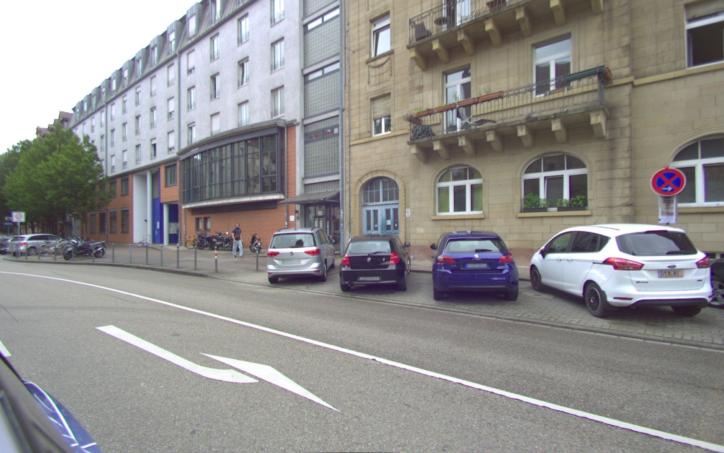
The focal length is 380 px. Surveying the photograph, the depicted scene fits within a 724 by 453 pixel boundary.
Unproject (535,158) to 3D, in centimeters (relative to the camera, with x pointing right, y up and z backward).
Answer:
(604, 217, -1268)

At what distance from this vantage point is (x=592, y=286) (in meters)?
6.91

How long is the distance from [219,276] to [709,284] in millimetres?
13020

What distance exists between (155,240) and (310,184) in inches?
867

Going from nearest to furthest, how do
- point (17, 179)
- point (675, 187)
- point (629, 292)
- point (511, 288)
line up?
point (629, 292)
point (511, 288)
point (675, 187)
point (17, 179)

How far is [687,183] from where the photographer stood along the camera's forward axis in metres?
7.93

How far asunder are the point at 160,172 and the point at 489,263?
32492 millimetres

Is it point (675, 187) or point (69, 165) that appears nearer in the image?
point (675, 187)

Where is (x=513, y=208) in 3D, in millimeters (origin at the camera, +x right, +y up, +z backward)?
(5377, 545, -12905)

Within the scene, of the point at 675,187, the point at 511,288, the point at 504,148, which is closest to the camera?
the point at 511,288

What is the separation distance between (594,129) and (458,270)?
24.1 ft

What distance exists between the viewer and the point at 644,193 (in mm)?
10889

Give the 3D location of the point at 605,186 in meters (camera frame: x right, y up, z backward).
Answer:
(7.39, 1.12, -11.17)

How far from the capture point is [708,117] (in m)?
10.0

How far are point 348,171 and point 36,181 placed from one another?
1451 inches

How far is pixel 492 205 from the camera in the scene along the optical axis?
43.9ft

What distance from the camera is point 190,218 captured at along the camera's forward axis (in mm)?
29228

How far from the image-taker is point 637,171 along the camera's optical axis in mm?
11005

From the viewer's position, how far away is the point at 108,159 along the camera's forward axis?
42.0 m

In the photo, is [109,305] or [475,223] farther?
[475,223]

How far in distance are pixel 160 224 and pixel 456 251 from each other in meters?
32.8

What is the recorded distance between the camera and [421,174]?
603 inches

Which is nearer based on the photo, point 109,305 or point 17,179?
point 109,305
